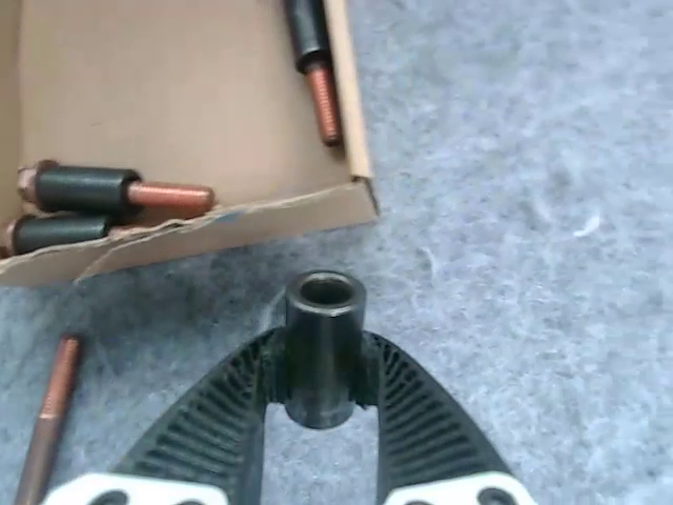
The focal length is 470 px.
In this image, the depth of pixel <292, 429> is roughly 17.1cm.
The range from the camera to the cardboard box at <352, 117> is 13.0cm.
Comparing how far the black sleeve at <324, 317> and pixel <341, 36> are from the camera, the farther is pixel <341, 36>.
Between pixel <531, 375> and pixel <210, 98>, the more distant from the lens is pixel <210, 98>.
